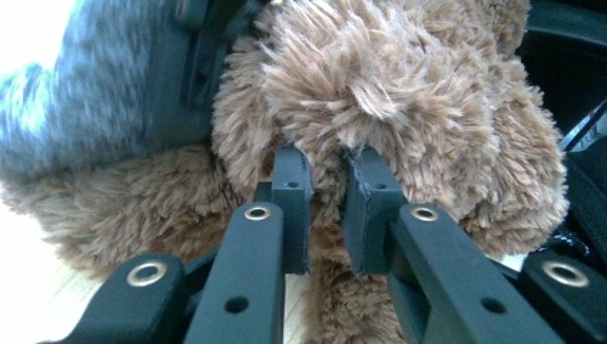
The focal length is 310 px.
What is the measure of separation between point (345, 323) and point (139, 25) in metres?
0.144

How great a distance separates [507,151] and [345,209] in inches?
3.02

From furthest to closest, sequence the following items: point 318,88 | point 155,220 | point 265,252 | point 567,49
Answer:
1. point 567,49
2. point 155,220
3. point 318,88
4. point 265,252

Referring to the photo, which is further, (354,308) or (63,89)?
(354,308)

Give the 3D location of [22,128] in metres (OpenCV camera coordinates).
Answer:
(-0.097, -0.015, 0.107)

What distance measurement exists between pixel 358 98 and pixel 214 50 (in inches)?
2.26

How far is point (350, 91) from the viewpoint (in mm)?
100

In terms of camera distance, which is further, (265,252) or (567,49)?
(567,49)

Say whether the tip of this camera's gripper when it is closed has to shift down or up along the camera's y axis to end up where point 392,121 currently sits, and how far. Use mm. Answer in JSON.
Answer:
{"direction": "up", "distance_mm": 19}

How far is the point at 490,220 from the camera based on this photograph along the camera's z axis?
4.95 inches

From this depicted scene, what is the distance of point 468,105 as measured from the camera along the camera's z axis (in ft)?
0.353

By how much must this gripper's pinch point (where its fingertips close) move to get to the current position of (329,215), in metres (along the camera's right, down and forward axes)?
(-0.001, 0.013, -0.007)

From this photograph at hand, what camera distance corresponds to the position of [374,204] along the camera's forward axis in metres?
0.081

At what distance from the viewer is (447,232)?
68 millimetres

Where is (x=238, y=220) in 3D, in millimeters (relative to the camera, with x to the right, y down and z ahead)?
(-15, 11, 73)

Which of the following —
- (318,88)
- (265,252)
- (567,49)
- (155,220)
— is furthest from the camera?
(567,49)

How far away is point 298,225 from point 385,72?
0.058 m

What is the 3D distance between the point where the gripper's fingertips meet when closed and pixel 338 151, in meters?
0.013

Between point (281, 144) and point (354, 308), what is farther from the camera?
point (354, 308)

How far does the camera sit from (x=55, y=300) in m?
0.143

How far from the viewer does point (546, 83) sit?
1.151 feet

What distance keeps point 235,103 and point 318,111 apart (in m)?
0.031

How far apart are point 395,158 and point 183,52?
8.3 centimetres

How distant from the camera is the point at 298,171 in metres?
0.089

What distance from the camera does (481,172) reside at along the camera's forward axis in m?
0.114

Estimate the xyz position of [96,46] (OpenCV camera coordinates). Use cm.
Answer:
(-6.8, -4.1, 10.1)

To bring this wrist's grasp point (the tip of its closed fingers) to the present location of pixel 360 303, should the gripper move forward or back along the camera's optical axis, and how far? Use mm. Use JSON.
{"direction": "forward", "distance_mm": 23}
